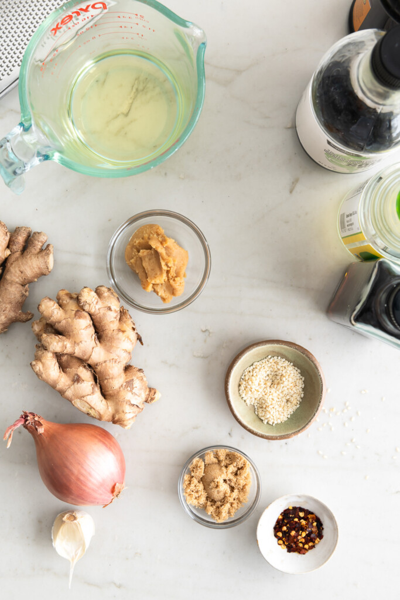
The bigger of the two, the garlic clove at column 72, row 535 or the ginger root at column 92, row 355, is the ginger root.
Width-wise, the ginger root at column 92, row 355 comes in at 6.8cm.
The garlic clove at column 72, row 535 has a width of 2.7cm.
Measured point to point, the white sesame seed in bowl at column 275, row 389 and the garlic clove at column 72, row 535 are 17.0cm apart.
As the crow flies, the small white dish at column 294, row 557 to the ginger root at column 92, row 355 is 19.5cm.
